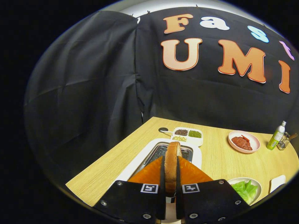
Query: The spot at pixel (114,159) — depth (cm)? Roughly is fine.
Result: Roughly 37 centimeters.
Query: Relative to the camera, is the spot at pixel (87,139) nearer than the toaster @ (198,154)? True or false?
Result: False.
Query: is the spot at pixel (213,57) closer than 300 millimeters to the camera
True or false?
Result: False.
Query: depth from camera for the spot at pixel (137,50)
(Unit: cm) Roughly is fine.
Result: Roughly 79 centimeters.
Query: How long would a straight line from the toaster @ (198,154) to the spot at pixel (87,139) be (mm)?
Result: Roughly 768 millimeters.
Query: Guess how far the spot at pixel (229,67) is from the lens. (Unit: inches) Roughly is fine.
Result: Roughly 18 inches.
